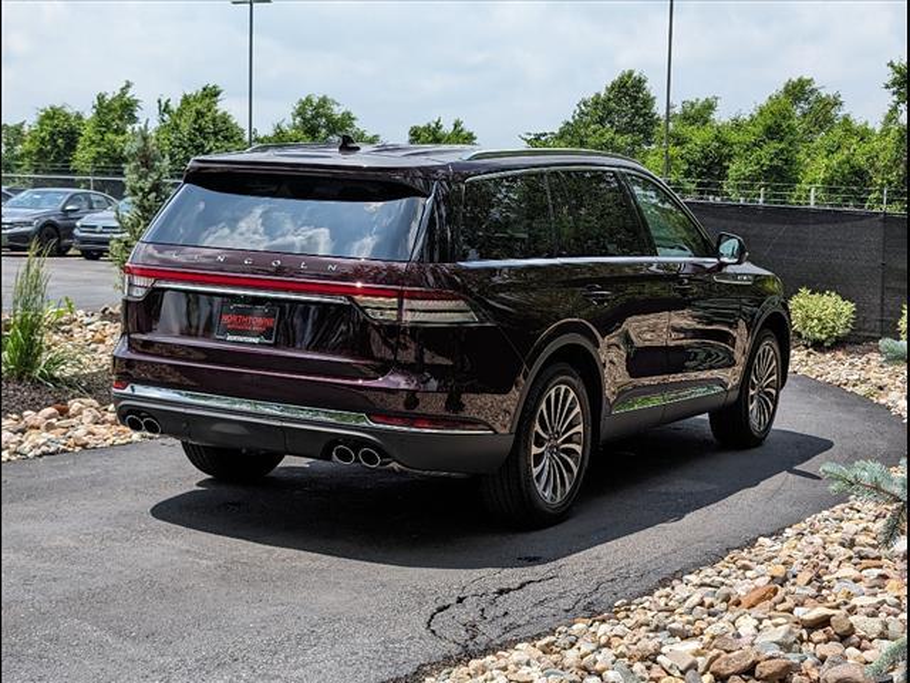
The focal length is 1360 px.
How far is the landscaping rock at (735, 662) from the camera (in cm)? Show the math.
Opposite edges: (708, 670), (757, 658)
Real size ≈ 16.9 cm
Apparent size = √((757 − 708)² + (670 − 658)²) = 50 px
Depth = focal length × real size ÷ apparent size = 1360 × 16.9 ÷ 50 = 459.7 cm
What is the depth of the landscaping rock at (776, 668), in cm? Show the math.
Opposite edges: (754, 673), (793, 667)
Real size ≈ 13.1 cm
Apparent size = √((793 − 754)² + (673 − 667)²) = 39 px
Depth = focal length × real size ÷ apparent size = 1360 × 13.1 ÷ 39 = 456.8 cm
